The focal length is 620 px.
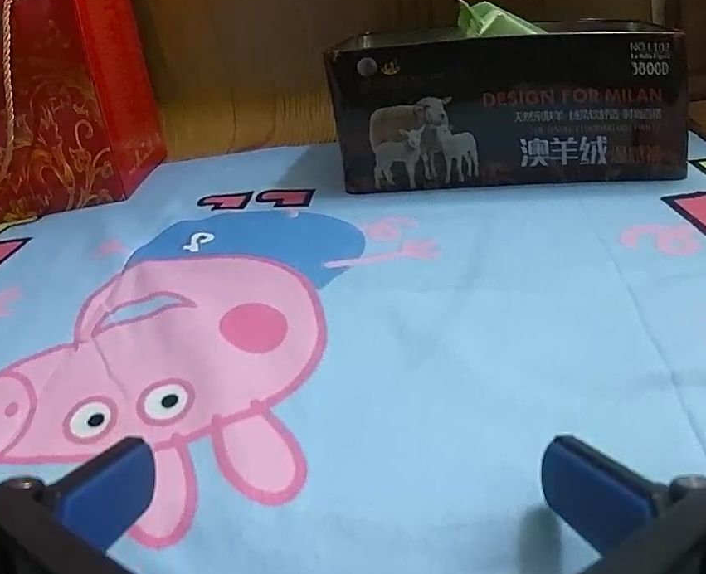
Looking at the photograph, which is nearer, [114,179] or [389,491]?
[389,491]

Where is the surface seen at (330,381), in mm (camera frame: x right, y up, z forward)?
(-8, -32, 211)

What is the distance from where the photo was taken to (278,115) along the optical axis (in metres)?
0.503

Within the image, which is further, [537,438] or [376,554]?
[537,438]

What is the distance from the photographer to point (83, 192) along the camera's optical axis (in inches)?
17.04

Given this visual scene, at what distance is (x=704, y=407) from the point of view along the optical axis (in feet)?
0.550

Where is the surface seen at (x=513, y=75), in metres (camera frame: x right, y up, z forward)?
(0.086, 0.114, 0.311)

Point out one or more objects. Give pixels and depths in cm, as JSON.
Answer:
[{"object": "dark box", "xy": [517, 114], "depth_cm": 32.0}, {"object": "bed", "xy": [507, 309], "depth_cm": 23.1}, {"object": "red gift box", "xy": [17, 94], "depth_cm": 39.1}]

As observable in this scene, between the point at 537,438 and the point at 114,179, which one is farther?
the point at 114,179

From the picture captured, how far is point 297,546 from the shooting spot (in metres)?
0.154

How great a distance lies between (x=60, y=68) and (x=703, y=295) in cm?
41.5

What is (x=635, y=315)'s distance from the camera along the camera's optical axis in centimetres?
21.5

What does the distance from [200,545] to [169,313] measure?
131mm

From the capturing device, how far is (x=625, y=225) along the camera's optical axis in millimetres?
277

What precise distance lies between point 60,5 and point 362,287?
30.0 cm

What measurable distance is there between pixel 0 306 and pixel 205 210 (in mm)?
138

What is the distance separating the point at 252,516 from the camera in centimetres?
16.4

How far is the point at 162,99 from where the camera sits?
0.503 meters
